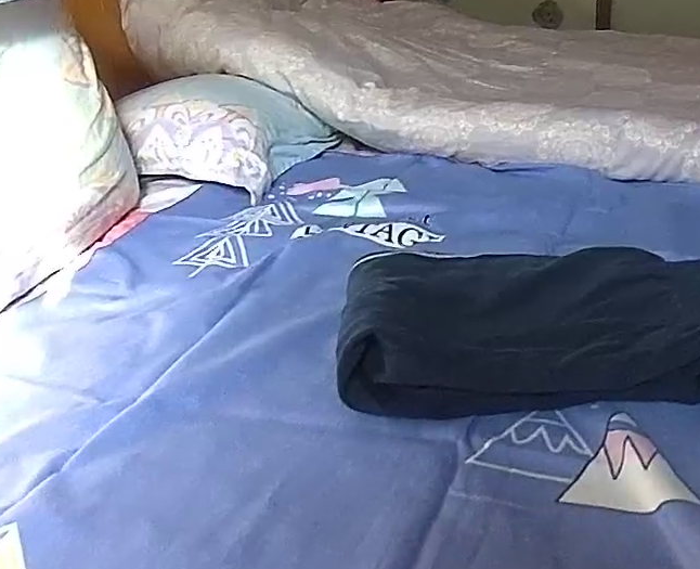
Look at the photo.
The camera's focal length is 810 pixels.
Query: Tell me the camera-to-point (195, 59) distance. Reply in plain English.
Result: I'd estimate 1233 millimetres.
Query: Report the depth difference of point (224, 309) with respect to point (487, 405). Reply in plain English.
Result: I'd say 187 millimetres.
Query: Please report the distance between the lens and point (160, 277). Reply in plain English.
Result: Roughly 793 millimetres.
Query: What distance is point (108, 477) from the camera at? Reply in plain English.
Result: That's 493 millimetres.
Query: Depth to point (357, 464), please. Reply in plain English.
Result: Depth: 487 millimetres.
